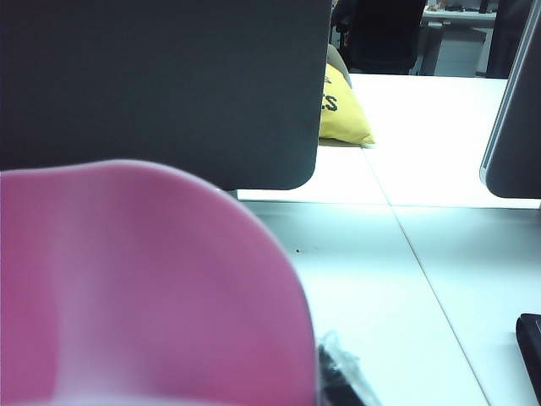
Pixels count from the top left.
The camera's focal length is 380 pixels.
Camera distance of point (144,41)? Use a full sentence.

The range from the camera to point (144,41) is 0.369 metres.

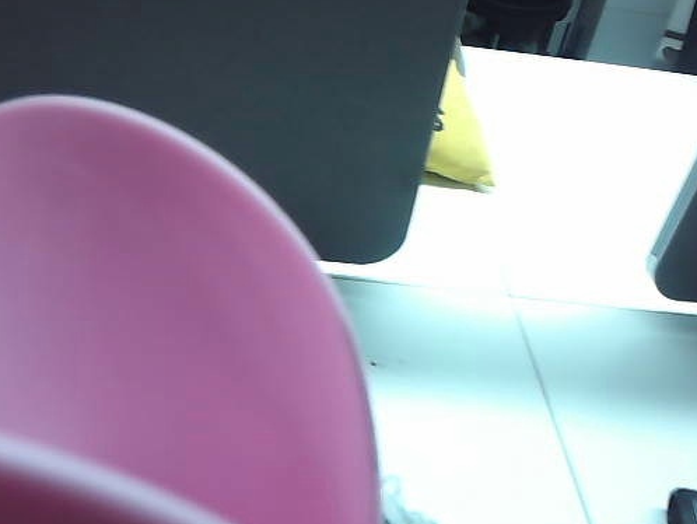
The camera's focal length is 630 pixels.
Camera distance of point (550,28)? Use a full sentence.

The range from the camera to point (550,28) is 3.019 metres.

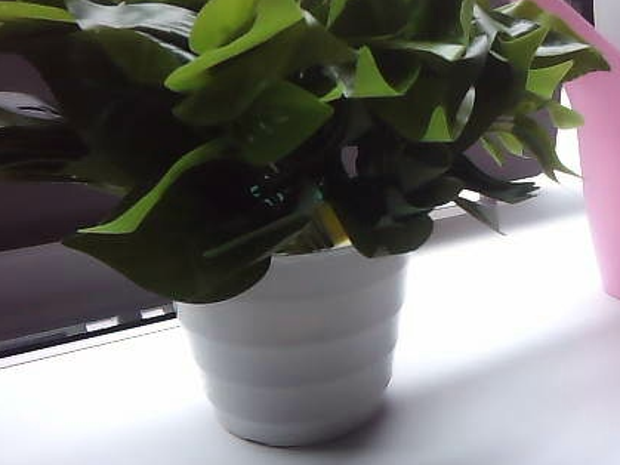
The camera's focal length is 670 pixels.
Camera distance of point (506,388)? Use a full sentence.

The range from the camera to point (506,388) is 0.447 metres.

